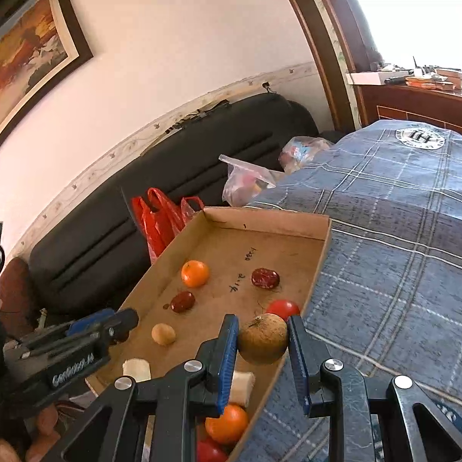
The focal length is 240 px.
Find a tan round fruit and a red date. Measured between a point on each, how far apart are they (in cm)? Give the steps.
Tan round fruit: at (262, 338), depth ≈ 10.4 cm
Red date: at (264, 278), depth ≈ 25.2 cm
Offset in the image plane ≈ 1.7 cm
Depth offset = 25.2 - 10.4 = 14.8 cm
Straight-line distance = √(offset in the image plane² + depth offset²) = √(1.7² + 14.8²) = 14.9 cm
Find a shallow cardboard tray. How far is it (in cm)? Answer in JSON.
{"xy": [236, 241], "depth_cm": 33.1}
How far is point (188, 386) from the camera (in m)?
0.069
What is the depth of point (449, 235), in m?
0.218
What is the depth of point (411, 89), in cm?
55.7
